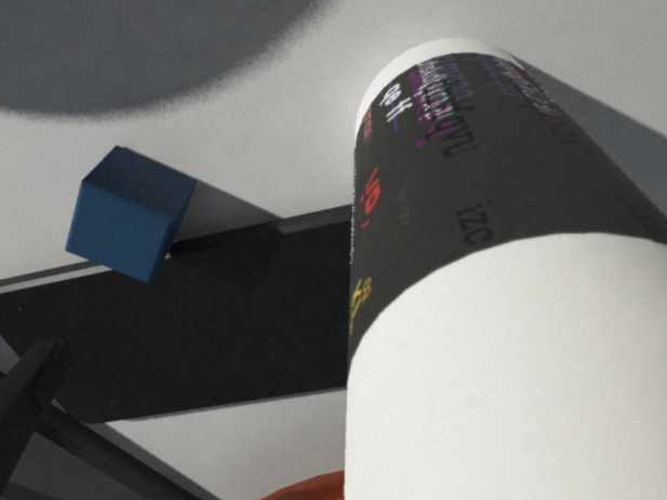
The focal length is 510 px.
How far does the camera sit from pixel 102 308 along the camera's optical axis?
17.2 centimetres

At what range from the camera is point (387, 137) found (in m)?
0.095

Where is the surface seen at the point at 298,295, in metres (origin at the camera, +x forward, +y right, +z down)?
(0.165, -0.011, 0.015)

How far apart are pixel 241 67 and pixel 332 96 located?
0.081ft

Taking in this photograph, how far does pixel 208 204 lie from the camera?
15.7cm

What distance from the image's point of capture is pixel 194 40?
0.427 feet

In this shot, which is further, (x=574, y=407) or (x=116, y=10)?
(x=116, y=10)

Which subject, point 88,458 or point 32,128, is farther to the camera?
point 88,458

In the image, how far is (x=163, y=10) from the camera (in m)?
0.126

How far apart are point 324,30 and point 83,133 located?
0.244 feet

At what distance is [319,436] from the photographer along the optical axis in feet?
0.721

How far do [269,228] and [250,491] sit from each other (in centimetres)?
15.5

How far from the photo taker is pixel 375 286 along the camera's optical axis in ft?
0.215

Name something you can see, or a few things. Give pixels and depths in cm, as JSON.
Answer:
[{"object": "cube", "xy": [129, 213], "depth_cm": 13.2}, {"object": "bottle", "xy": [505, 302], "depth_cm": 4.7}, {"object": "phone", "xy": [195, 320], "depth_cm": 17.4}]

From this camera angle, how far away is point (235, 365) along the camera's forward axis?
0.607ft

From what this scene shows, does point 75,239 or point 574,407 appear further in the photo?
point 75,239

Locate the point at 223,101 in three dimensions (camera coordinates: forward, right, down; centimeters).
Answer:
(13.9, -3.0, -4.0)

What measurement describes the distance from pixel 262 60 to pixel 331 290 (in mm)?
72
